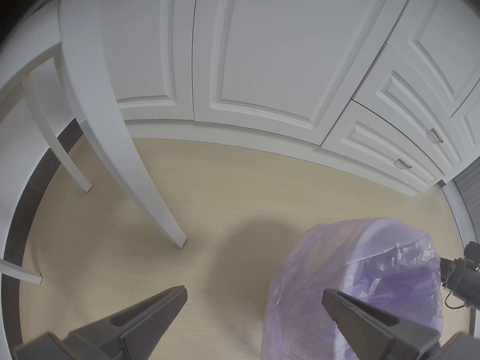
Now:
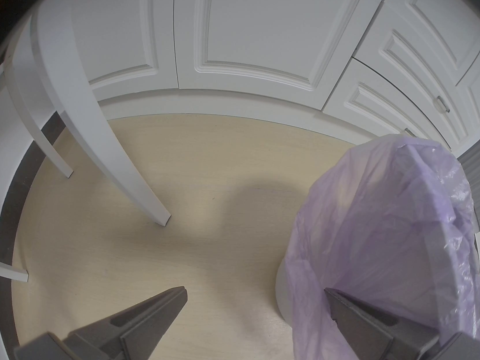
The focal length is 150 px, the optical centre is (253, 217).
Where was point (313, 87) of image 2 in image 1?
[313, 126]
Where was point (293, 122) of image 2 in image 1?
[294, 154]
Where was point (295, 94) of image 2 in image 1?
[297, 131]
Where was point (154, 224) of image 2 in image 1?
[172, 245]
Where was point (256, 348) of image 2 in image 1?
[253, 352]
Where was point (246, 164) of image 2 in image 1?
[251, 196]
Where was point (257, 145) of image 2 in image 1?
[261, 177]
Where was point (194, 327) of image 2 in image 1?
[203, 332]
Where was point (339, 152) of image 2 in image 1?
[334, 183]
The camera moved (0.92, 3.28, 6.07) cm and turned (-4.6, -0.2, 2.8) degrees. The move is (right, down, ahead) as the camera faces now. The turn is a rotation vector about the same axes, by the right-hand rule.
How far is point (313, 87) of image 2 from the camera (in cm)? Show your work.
Same point in image 1: (313, 126)
Lens distortion: too large to triangulate
Depth ≈ 30.3 cm
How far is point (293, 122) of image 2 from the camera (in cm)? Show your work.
Same point in image 1: (294, 154)
Lens distortion: too large to triangulate
Depth ≈ 42.3 cm
